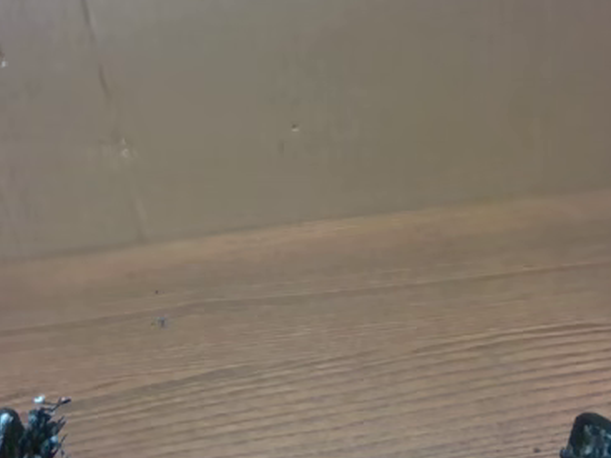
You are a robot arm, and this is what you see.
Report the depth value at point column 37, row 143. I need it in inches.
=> That's 23.3 in.
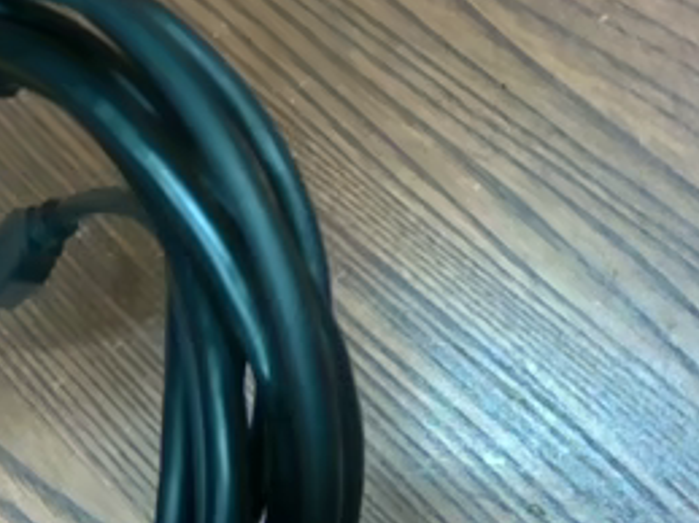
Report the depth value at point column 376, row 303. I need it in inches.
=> That's 8.8 in.
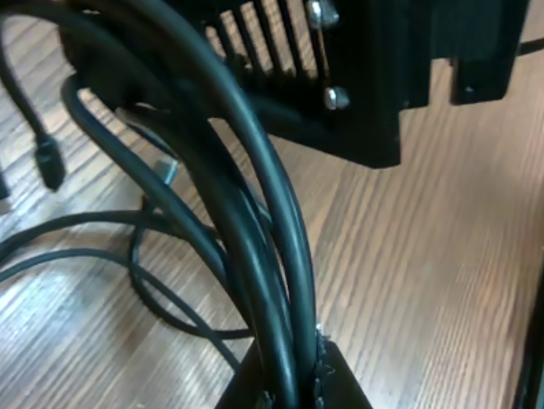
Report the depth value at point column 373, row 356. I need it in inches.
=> That's 11.2 in.
